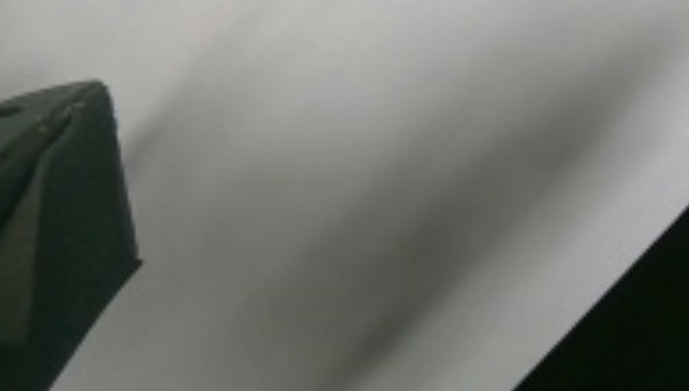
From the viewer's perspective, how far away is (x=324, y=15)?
0.347ft

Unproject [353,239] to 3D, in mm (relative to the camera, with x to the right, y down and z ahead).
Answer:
(2, 7, 120)

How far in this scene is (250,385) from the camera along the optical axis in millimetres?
129

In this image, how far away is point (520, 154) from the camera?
116 millimetres

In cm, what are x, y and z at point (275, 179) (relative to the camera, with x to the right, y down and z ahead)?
(-0.9, -0.2, 11.5)

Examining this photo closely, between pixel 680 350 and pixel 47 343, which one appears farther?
pixel 680 350

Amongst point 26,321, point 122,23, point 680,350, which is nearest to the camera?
point 26,321

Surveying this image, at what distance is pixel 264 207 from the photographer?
117 mm

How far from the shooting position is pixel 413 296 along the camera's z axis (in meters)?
0.125

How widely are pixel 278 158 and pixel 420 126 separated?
2.1 cm

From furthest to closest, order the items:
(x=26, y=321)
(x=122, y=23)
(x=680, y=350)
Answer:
(x=680, y=350) → (x=122, y=23) → (x=26, y=321)

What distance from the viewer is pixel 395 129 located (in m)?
0.113

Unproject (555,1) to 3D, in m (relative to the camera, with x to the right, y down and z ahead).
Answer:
(0.031, -0.028, 0.107)

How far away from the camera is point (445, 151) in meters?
0.115

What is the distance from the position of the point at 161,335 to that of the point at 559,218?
0.210 feet

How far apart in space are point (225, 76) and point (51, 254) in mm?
39

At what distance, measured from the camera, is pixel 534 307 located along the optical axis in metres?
0.128

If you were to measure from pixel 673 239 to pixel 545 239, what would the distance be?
9.7 cm

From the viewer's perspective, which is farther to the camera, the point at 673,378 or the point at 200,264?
the point at 673,378

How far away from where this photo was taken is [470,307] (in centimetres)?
12.7

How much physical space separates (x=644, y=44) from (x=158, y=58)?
0.070 m

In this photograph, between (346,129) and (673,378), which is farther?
(673,378)

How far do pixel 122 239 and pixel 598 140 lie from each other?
0.230 ft
